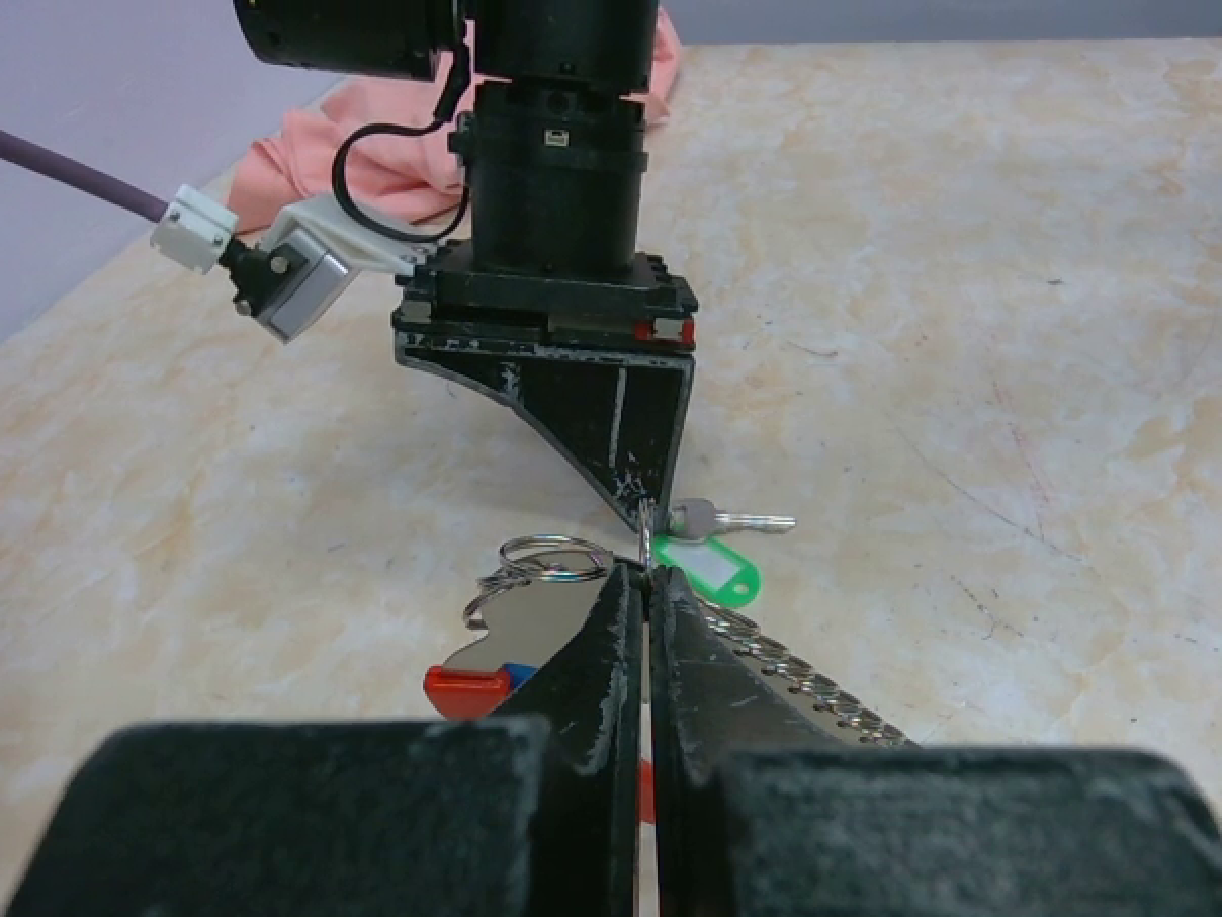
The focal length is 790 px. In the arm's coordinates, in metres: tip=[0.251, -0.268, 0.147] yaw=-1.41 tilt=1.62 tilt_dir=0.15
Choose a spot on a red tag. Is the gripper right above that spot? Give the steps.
Red tag: pixel (470, 695)
Spot straight below the gripper: (741, 835)
Offset right in the picture ≈ -0.048 m
Offset up in the picture ≈ -0.001 m
Picture right, in the arm's axes = (cos(yaw), sin(yaw)) = (cos(-1.41), sin(-1.41)) = (0.160, -0.987)
Picture up, in the arm's axes = (-sin(yaw), cos(yaw)) = (0.987, 0.160)
Move = offset right · picture right + offset up · picture up = -0.048 · (0.160, -0.987) + (-0.001) · (0.987, 0.160) = (-0.009, 0.047) m
New position = tip + move = (0.251, -0.268) + (-0.009, 0.047) = (0.242, -0.221) m
Length of the move = √((-0.009)² + 0.047²) = 0.048 m
Lined up (within 0.02 m)? 0.048 ≥ 0.02, so no
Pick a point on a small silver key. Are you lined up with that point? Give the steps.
Small silver key: pixel (731, 519)
Spot straight below the gripper: (741, 835)
Offset right in the picture ≈ 0.006 m
Offset up in the picture ≈ 0.123 m
Picture right, in the arm's axes = (cos(yaw), sin(yaw)) = (cos(-1.41), sin(-1.41)) = (0.160, -0.987)
Picture up, in the arm's axes = (-sin(yaw), cos(yaw)) = (0.987, 0.160)
Move = offset right · picture right + offset up · picture up = 0.006 · (0.160, -0.987) + 0.123 · (0.987, 0.160) = (0.122, 0.014) m
New position = tip + move = (0.251, -0.268) + (0.122, 0.014) = (0.373, -0.254) m
Length of the move = √(0.122² + 0.014²) = 0.123 m
Lined up (within 0.02 m)? 0.123 ≥ 0.02, so no
